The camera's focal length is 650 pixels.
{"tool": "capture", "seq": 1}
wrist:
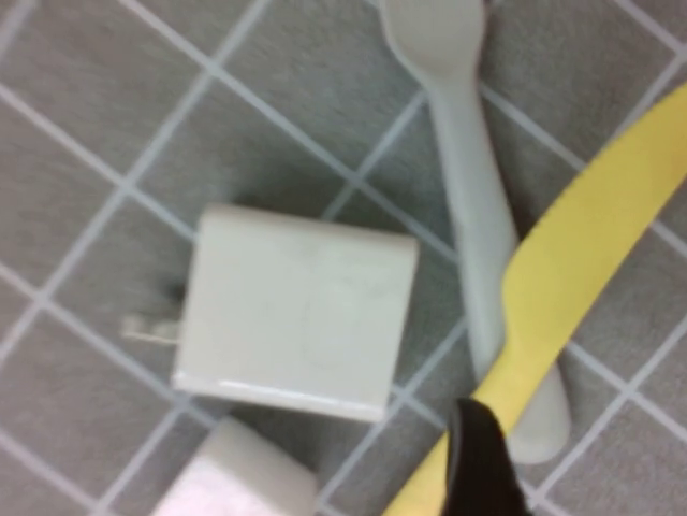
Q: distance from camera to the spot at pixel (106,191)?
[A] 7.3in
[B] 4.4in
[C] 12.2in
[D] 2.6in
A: [A]
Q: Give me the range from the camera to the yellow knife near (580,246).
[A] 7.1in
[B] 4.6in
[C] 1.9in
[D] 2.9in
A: [A]
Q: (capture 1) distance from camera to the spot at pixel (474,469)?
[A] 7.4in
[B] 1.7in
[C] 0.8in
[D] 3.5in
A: [D]
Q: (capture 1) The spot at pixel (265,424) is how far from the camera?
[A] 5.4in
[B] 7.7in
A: [B]
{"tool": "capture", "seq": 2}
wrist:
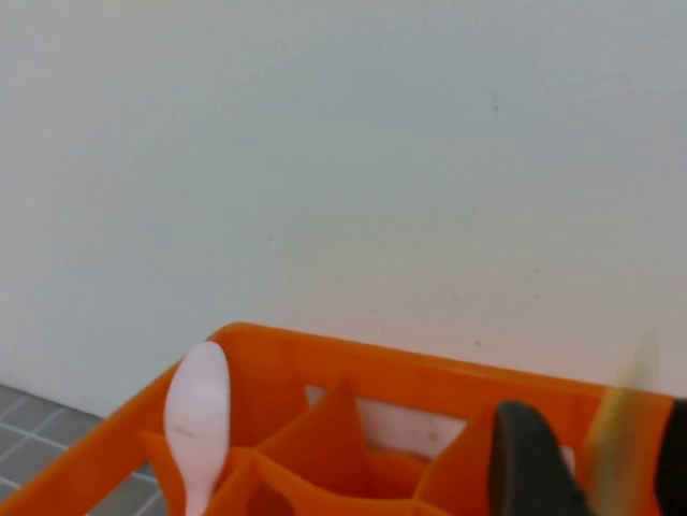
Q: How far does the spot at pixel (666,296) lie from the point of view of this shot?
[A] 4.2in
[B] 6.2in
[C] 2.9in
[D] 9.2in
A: [D]
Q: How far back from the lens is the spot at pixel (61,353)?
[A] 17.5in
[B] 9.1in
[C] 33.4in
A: [A]
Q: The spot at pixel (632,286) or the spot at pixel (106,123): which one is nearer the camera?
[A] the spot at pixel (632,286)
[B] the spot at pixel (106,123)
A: [A]
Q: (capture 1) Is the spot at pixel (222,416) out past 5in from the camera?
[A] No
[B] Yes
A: [B]
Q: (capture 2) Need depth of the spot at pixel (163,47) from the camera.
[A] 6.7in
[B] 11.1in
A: [B]
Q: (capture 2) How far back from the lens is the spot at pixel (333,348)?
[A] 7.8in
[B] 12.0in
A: [B]
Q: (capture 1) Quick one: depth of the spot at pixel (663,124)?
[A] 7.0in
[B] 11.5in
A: [A]
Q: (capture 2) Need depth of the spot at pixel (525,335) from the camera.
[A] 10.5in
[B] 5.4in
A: [A]
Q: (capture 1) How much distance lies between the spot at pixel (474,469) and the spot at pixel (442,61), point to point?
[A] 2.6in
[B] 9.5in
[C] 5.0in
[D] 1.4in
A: [C]
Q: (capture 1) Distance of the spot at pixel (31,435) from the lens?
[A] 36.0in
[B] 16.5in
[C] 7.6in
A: [C]
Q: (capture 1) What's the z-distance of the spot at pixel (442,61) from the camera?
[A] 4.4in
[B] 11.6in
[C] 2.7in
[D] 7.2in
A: [D]
